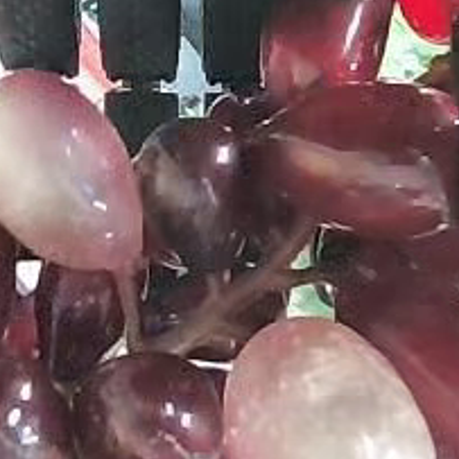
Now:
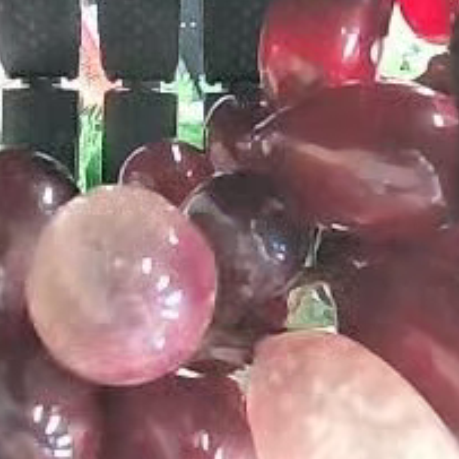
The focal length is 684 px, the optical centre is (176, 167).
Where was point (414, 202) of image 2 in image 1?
moved
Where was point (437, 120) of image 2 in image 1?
on the gripper
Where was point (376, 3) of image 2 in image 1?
on the gripper
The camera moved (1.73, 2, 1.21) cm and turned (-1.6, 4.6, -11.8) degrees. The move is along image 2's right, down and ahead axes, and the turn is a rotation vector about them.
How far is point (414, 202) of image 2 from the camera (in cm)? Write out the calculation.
In image 1: it moved, so can't triangulate
Depth by eye ≈ 6.8 cm
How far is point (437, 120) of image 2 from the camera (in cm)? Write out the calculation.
In image 1: it moves with the camera, so can't triangulate
Depth by eye ≈ 6.7 cm
